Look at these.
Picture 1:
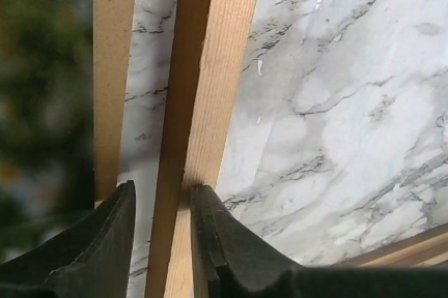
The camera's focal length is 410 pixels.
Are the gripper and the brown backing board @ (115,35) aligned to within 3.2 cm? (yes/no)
no
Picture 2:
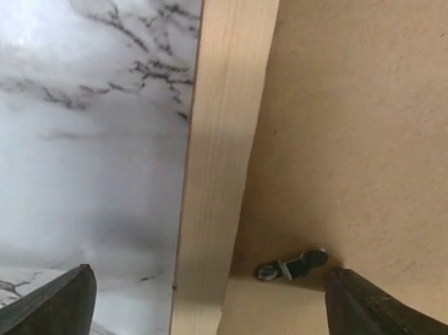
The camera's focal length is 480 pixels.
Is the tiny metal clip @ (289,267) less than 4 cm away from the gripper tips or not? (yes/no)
yes
